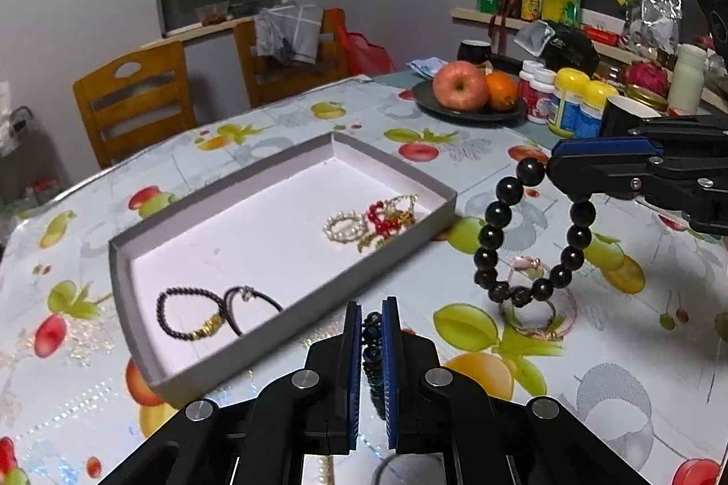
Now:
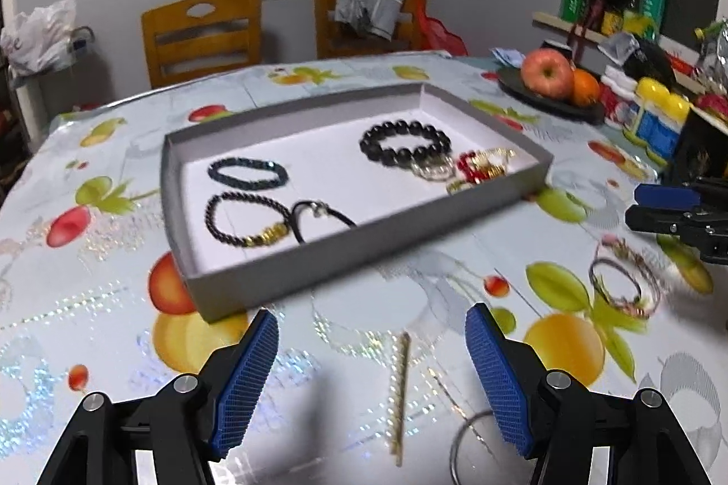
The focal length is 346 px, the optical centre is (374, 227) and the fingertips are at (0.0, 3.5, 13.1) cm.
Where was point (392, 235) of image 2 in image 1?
[311, 308]
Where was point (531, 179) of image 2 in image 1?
[439, 218]
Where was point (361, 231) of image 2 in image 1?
[286, 313]
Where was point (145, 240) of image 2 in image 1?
[115, 342]
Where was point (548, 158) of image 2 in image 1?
[453, 195]
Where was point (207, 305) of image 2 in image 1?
[173, 399]
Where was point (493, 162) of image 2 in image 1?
[401, 209]
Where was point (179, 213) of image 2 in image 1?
[135, 315]
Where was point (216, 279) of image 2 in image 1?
[176, 380]
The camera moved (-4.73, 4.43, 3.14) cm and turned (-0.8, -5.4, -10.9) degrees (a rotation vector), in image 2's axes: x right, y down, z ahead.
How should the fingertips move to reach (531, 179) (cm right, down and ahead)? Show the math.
Same point in image 1: (439, 218)
Lens distortion: too large to triangulate
Depth by eye ≈ 26.2 cm
Right of the camera ≈ 13.0 cm
Down from the camera ≈ -3.9 cm
From the fingertips = (right, down, depth) - fingertips = (13.0, -3.9, 26.2) - (0.0, 3.5, 13.1) = (13.0, -7.4, 13.1) cm
If I closed now, would that point be between the fingertips? no
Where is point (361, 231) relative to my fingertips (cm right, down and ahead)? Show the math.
Same point in image 1: (286, 313)
Lens distortion: too large to triangulate
Depth by eye ≈ 18.4 cm
Right of the camera = (x - centre x) · depth / focal length = (361 - 374) · 18.4 / 346 = -0.7 cm
Down from the camera = (y - centre y) · depth / focal length = (231 - 227) · 18.4 / 346 = 0.2 cm
From the fingertips = (right, down, depth) - fingertips = (-0.7, 0.2, 18.4) - (0.0, 3.5, 13.1) = (-0.7, -3.3, 5.3) cm
If I closed now, would that point be between the fingertips? no
